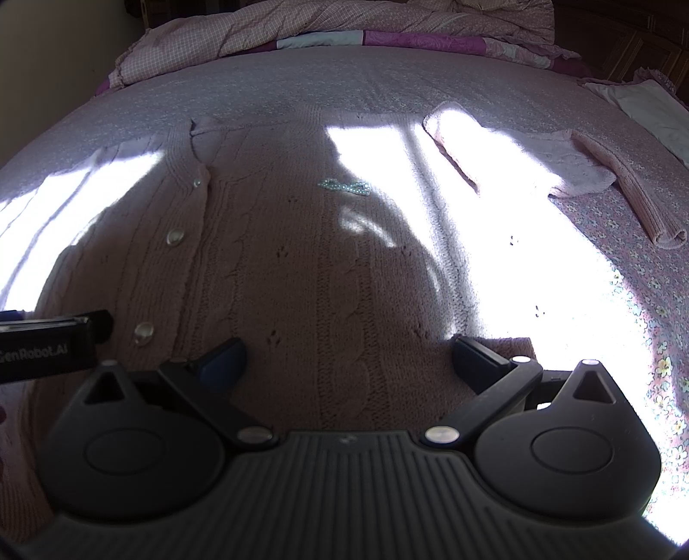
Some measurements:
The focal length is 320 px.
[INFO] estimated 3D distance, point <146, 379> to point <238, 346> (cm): 5.3
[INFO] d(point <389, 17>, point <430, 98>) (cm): 75.6
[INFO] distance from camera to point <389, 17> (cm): 84.1
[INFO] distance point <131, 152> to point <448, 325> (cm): 39.0
